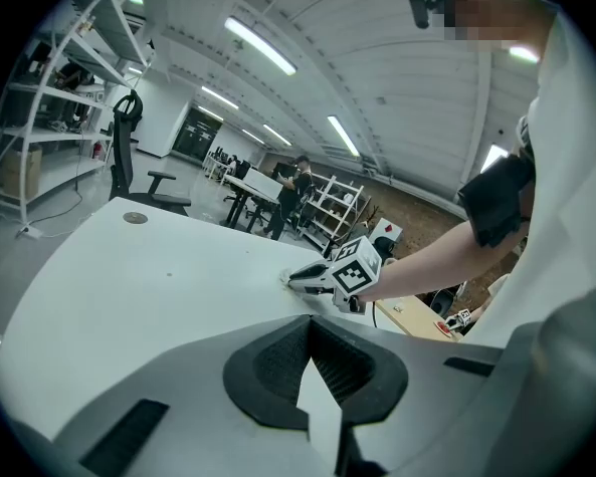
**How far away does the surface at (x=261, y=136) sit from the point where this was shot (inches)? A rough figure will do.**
That's 205 inches.

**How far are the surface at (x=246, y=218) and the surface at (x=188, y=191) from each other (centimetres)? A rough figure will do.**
Around 144 centimetres, point to point.

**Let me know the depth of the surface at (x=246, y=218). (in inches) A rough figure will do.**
Around 129 inches.

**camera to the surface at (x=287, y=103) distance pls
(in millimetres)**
Around 3036 millimetres.

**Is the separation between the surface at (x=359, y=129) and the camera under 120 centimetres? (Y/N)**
N

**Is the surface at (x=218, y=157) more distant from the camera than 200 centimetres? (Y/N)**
Y

